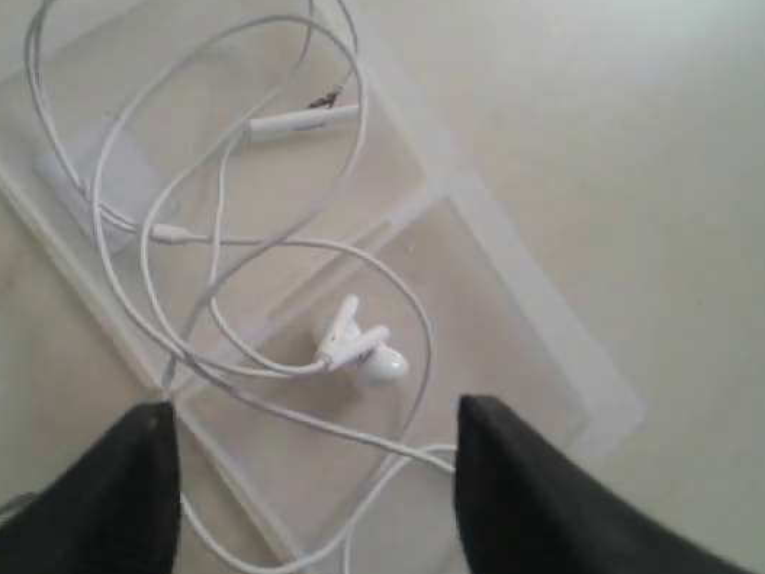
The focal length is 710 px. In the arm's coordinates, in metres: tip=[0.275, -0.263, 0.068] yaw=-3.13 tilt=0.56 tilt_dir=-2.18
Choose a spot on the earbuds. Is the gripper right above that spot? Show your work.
Earbuds: pixel (362, 353)
Where the gripper would land: (212, 401)
Error right in the picture ≈ 0.043 m
Error up in the picture ≈ 0.013 m
Picture right, in the arm's axes = (cos(yaw), sin(yaw)) = (cos(-3.13), sin(-3.13)) = (-1.000, -0.012)
Picture up, in the arm's axes = (-sin(yaw), cos(yaw)) = (0.012, -1.000)
Move = error right × picture right + error up × picture up = 0.043 × (-1.000, -0.012) + 0.013 × (0.012, -1.000) = (-0.043, -0.014) m
Goal = tip + move = (0.275, -0.263) + (-0.043, -0.014) = (0.232, -0.277) m
Length of the move = √((-0.043)² + (-0.014)²) = 0.045 m
Lined up (within 0.02 m)? 0.045 ≥ 0.02, so no
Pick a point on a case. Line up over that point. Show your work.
Case: pixel (529, 323)
Where the gripper would land: (212, 401)
Error right in the picture ≈ 0.102 m
Error up in the picture ≈ 0.021 m
Picture right, in the arm's axes = (cos(yaw), sin(yaw)) = (cos(-3.13), sin(-3.13)) = (-1.000, -0.012)
Picture up, in the arm's axes = (-sin(yaw), cos(yaw)) = (0.012, -1.000)
Move = error right × picture right + error up × picture up = 0.102 × (-1.000, -0.012) + 0.021 × (0.012, -1.000) = (-0.102, -0.022) m
Goal = tip + move = (0.275, -0.263) + (-0.102, -0.022) = (0.173, -0.285) m
Length of the move = √((-0.102)² + (-0.022)²) = 0.104 m
Lined up before moving (within 0.02 m)? 0.104 ≥ 0.02, so no
